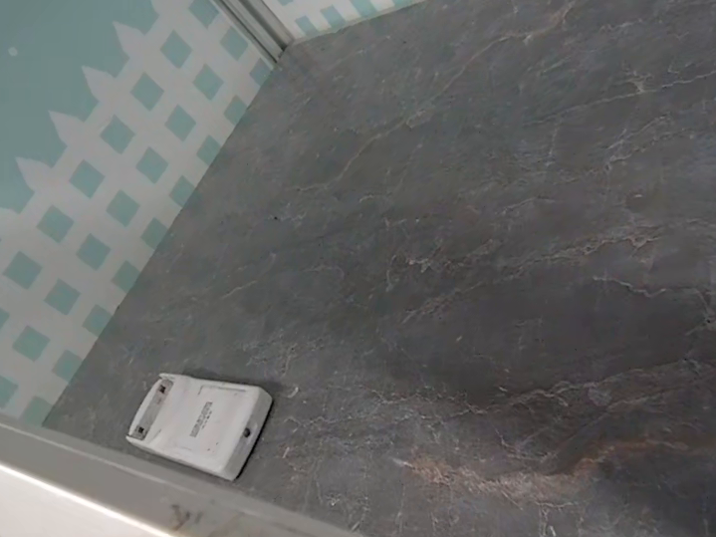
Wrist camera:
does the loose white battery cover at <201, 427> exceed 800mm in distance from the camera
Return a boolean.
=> false
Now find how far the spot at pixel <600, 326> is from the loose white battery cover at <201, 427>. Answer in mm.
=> 259mm
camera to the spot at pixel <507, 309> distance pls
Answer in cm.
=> 32.5cm
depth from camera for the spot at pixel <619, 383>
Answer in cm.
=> 26.2cm
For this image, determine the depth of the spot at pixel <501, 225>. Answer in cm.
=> 36.3cm
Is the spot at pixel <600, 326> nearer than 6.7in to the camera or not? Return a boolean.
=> false
